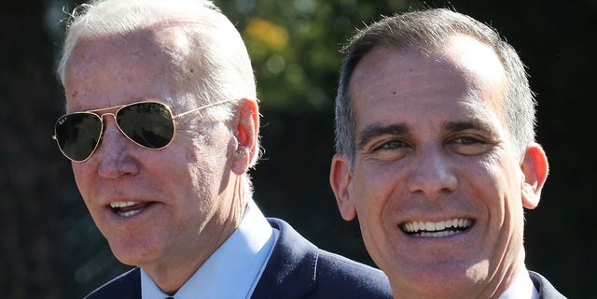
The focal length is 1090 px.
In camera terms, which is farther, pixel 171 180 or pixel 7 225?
pixel 7 225

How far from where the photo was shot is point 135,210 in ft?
11.9

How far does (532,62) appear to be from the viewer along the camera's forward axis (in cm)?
848

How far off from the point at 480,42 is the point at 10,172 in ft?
16.2

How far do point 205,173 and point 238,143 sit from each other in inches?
8.7

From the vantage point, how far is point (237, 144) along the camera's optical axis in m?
3.81

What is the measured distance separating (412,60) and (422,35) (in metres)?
0.08

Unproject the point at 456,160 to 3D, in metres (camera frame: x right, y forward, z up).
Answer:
(0.42, 2.91, -0.03)

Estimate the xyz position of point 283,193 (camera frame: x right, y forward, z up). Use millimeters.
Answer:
(-133, 9422, -384)

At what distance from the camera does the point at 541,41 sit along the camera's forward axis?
27.9 ft

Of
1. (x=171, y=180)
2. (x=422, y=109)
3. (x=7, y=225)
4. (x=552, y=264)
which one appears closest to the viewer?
(x=422, y=109)

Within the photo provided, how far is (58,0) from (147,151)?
691cm

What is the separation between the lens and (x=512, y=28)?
334 inches

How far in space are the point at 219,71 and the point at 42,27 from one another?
406cm

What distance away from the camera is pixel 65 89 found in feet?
12.5

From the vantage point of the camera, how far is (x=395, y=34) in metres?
3.13

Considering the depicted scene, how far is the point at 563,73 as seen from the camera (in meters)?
8.48

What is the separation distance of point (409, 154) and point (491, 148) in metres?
0.22

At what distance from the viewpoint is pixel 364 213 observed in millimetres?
3072

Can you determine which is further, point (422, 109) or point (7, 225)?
point (7, 225)

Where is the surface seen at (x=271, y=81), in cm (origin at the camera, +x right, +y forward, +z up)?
(-34, 1392, 87)

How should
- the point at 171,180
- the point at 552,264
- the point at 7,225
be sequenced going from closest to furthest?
the point at 171,180
the point at 7,225
the point at 552,264

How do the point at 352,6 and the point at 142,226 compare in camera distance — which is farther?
the point at 352,6
